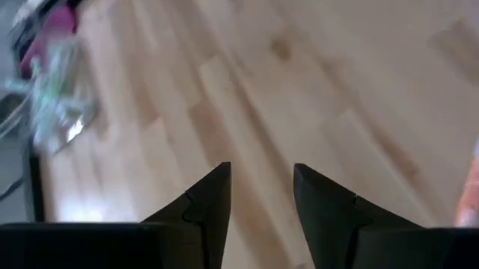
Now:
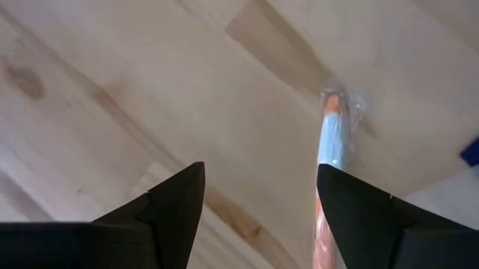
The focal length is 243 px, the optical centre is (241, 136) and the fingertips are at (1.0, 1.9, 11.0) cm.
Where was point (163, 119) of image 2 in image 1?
[364, 84]
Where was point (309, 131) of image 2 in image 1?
out of view
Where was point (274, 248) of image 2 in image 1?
[425, 187]
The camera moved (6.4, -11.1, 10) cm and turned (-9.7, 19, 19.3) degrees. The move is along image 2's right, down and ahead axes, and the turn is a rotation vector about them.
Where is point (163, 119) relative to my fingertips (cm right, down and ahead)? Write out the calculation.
Match in image 1: (364, 84)
Lens distortion: small
Without the rotation = (364, 84) rotated by (9.7, -19, -19.3) degrees = (251, 22)
Disparity in y = 22 - 119 = -97 px
Pixels from centre = 22 - 136 = -114 px
Depth = (focal length * move down - pixels from centre * move ahead) / disparity = (243 * (-11.1) - (-114) * 10) / (-97) = (-2697.3 - (-1140)) / (-97) = -1557.3 / (-97) = 16.1 cm
Right of the camera = (x - centre x) * depth / focal length = (163 - 241) * 16.1 / 243 = -5.2 cm
Down from the camera = (y - centre y) * depth / focal length = (119 - 136) * 16.1 / 243 = -1.1 cm
Offset = (right, down, depth) - fingertips = (-5.2, -1.1, 16.1) - (1.0, 1.9, 11.0) = (-6.2, -3.0, 5.1) cm
Would closing now pinch that exact spot? no
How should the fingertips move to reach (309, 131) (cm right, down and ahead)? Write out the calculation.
Match in image 1: out of view, so can't triangulate
Estimated depth ~ 15.1 cm
Right of the camera = (x - centre x) * depth / focal length = (309 - 241) * 15.1 / 243 = 4.2 cm
Down from the camera = (y - centre y) * depth / focal length = (131 - 136) * 15.1 / 243 = -0.3 cm
Offset = (right, down, depth) - fingertips = (4.2, -0.3, 15.1) - (1.0, 1.9, 11.0) = (3.2, -2.2, 4.1) cm
Would closing now pinch that exact spot? no
